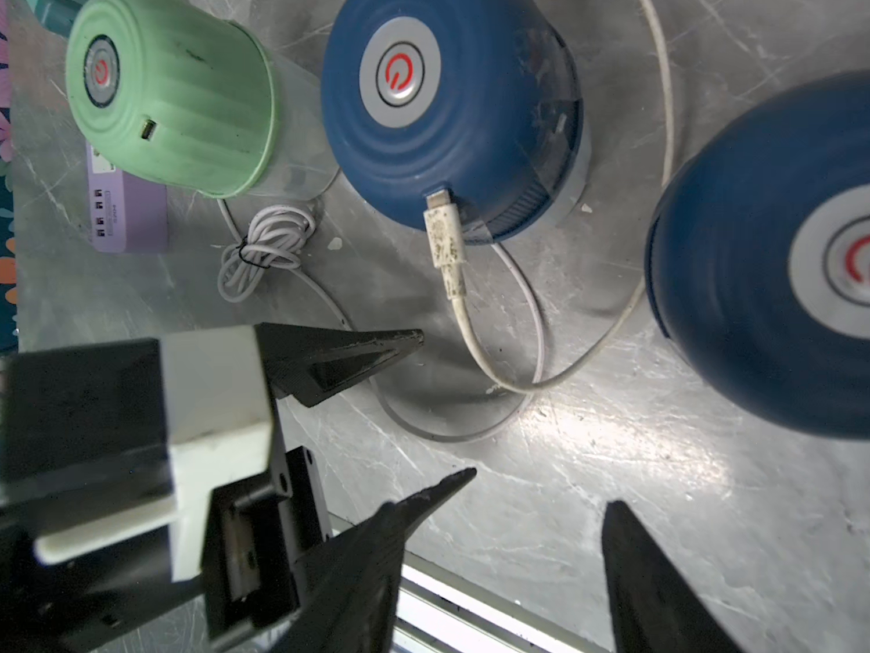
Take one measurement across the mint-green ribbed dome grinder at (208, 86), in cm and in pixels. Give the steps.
True size: about 8.3 cm
Endpoints: (172, 185), (232, 21)
Apparent size = sqrt((232 - 172)^2 + (185 - 21)^2) = 175 px
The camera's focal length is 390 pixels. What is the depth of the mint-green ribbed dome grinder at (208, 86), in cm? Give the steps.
Distance from the camera = focal length * true size / apparent size = 390 * 8.3 / 175 = 18.5 cm
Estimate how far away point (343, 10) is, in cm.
12.5
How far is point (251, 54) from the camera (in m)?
0.198
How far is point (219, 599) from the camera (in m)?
0.140
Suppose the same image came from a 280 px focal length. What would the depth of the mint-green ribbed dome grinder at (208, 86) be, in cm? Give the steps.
Distance from the camera = focal length * true size / apparent size = 280 * 8.3 / 175 = 13.3 cm
